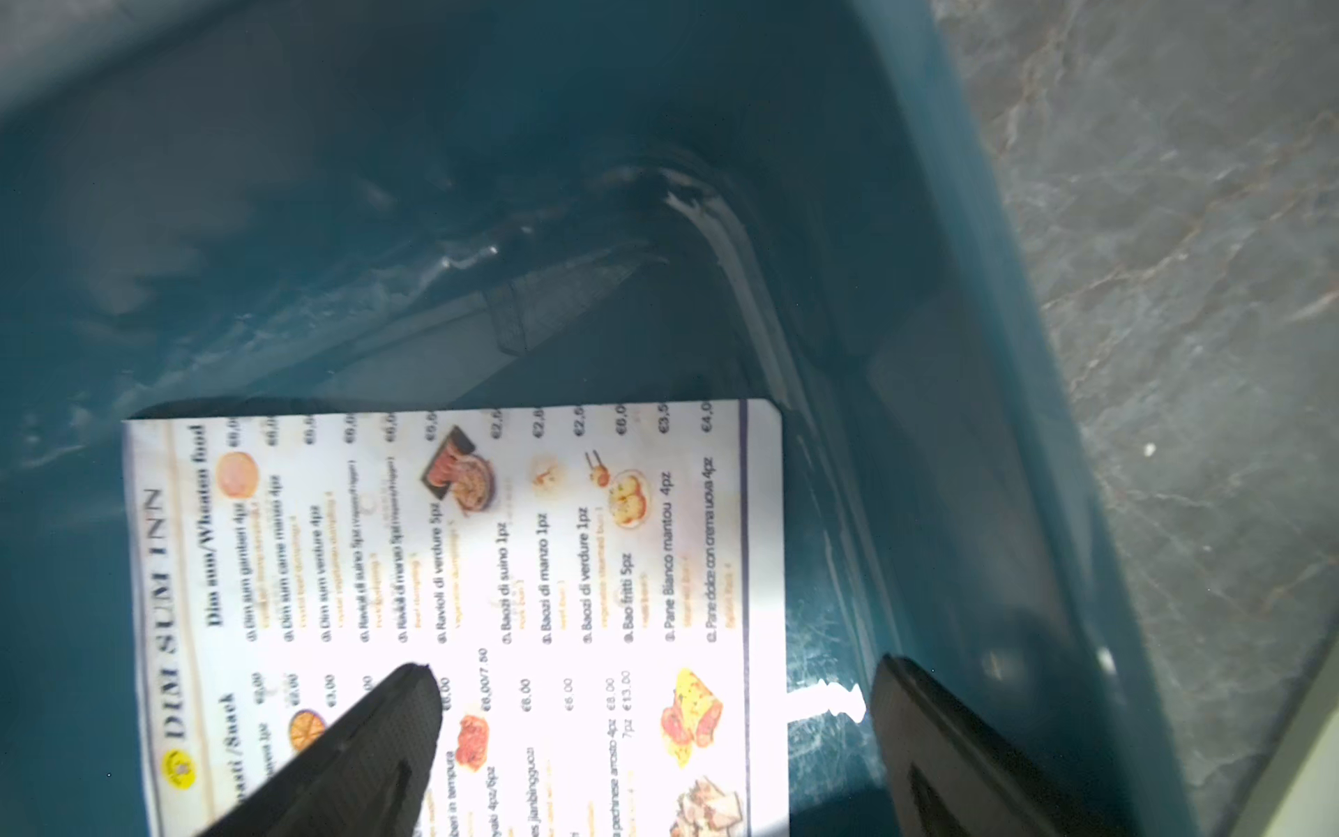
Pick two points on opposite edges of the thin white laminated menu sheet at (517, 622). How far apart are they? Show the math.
Physical span ≈ 20.1 cm
Opposite edges: (136, 630), (784, 618)
Span in pixels = √((784 − 136)² + (630 − 618)²) = 648 px
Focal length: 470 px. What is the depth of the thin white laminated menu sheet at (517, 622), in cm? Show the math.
Depth = focal length × physical span ÷ span in pixels = 470 × 20.1 ÷ 648 = 14.6 cm
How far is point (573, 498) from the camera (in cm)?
13.3
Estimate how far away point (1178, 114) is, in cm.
11.7
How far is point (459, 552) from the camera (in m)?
0.138
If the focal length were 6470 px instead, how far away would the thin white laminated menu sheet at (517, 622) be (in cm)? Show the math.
Depth = focal length × physical span ÷ span in pixels = 6470 × 20.1 ÷ 648 = 200.7 cm
